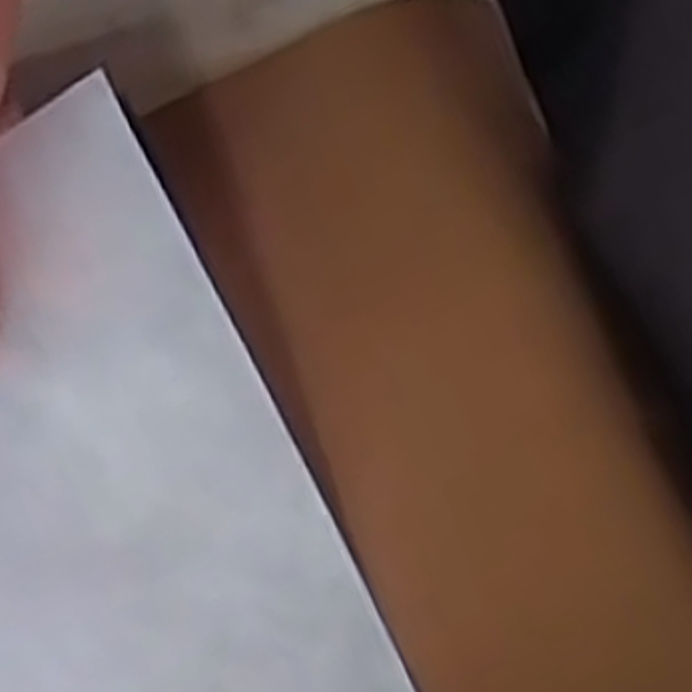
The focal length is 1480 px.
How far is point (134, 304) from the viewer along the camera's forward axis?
0.315 m

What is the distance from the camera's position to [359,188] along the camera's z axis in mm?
353

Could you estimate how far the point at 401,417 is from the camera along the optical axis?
337mm

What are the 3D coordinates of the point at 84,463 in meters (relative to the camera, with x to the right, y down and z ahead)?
(-0.057, 0.025, 0.320)

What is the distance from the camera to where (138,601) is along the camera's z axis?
319mm

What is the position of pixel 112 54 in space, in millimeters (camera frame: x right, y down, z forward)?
(-55, -68, 357)

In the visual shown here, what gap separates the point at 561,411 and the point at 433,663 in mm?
66

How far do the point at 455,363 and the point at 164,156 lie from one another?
0.084 m

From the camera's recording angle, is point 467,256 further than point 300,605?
Yes

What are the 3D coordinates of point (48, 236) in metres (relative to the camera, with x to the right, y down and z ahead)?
(-0.062, -0.023, 0.313)

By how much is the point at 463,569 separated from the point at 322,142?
0.346ft

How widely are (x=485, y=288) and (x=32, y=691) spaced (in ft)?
0.453

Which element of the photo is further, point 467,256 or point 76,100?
point 467,256

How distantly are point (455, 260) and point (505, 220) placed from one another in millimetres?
16

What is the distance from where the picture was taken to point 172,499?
0.319m

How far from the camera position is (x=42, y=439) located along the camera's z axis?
0.319 meters

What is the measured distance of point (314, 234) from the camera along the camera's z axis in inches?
13.81

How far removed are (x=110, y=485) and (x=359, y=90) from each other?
11.2 cm

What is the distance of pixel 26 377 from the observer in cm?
31.8

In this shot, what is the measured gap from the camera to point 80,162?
0.310 meters
